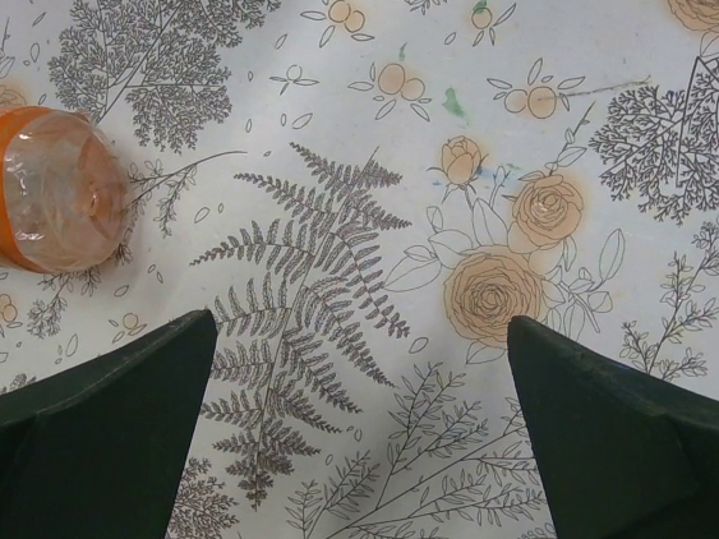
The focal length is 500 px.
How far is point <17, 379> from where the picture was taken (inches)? 9.3 inches
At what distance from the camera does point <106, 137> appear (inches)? 8.9 inches
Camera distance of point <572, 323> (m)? 0.197 metres
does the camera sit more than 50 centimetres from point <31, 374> no
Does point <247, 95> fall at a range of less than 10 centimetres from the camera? no
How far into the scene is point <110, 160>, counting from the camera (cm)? 20.9 centimetres
